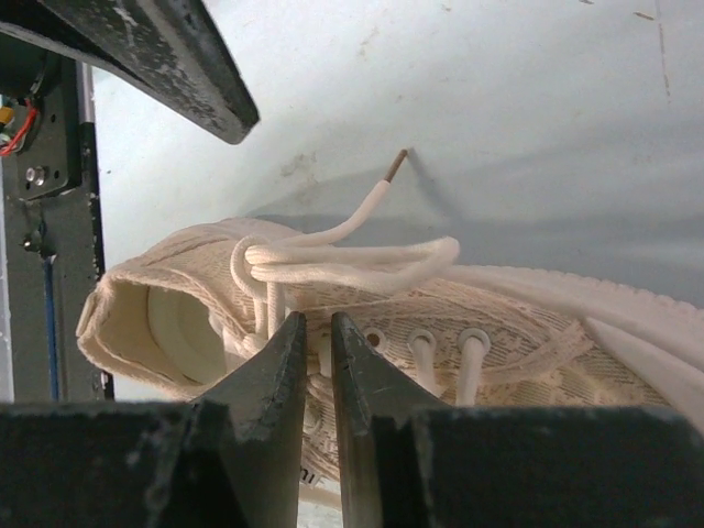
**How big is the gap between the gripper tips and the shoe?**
0.06m.

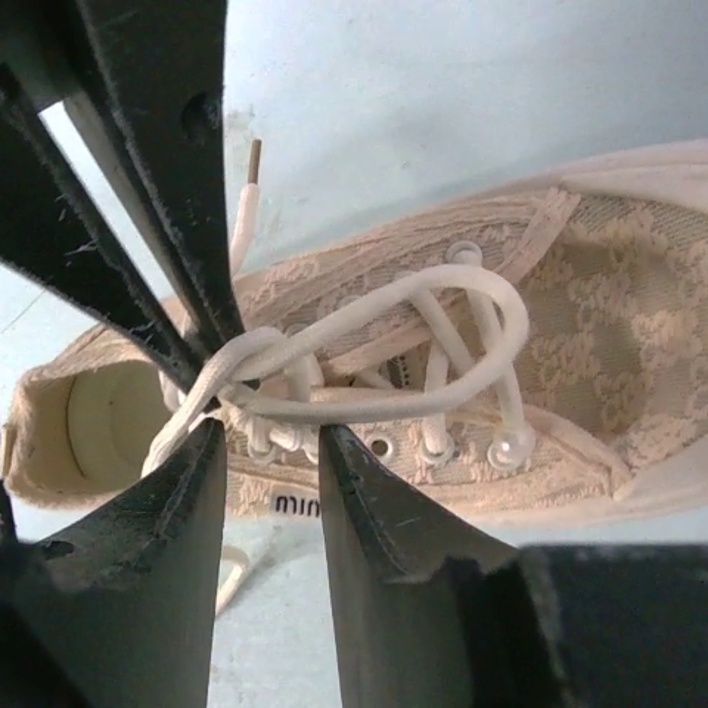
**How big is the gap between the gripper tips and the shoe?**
0.10m.

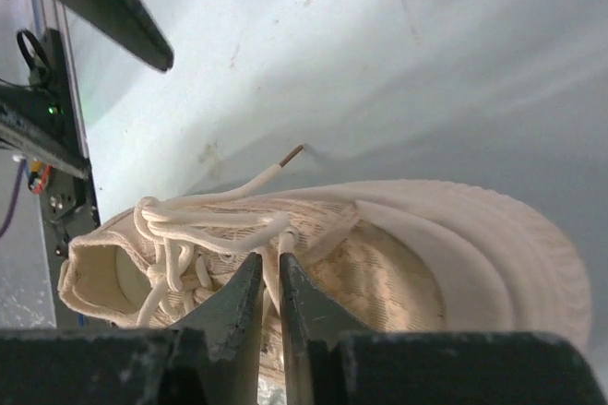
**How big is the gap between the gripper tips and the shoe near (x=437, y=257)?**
0.06m.

